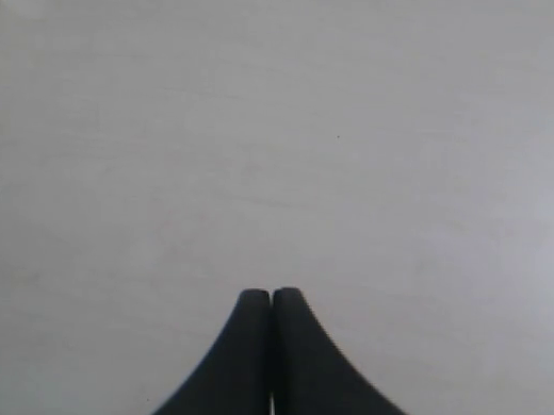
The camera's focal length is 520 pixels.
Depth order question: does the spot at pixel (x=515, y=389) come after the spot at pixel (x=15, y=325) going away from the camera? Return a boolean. true
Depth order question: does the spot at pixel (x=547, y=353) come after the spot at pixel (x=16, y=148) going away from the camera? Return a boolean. true
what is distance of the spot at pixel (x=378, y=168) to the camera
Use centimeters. Somewhere near 32.4 cm.
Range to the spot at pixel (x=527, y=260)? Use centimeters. About 34.7 cm.
